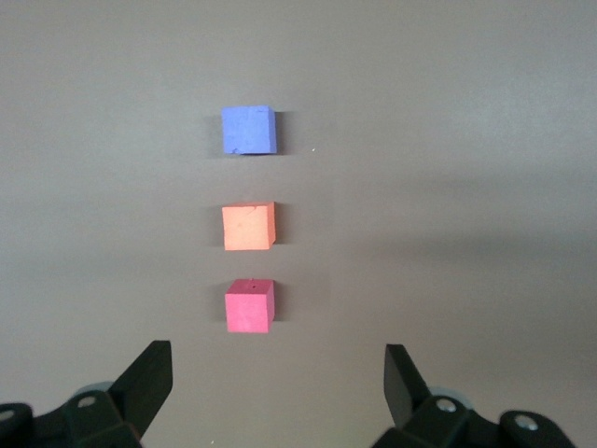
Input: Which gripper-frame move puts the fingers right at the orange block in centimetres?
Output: 6.0 cm to the left, then 4.0 cm up, then 32.9 cm forward
